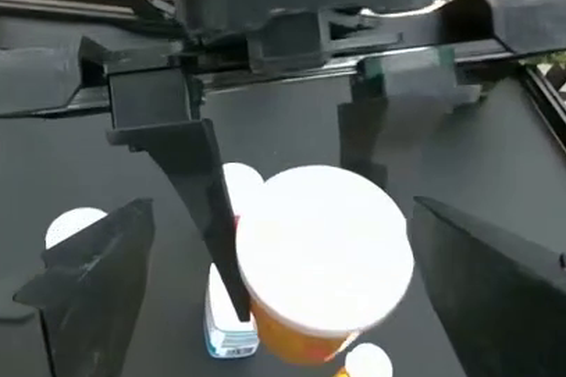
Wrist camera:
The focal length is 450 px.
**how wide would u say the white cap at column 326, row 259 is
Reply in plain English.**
Just about 4.2 centimeters.

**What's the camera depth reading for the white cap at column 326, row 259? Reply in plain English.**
The camera is 11.1 centimeters from the white cap at column 326, row 259.

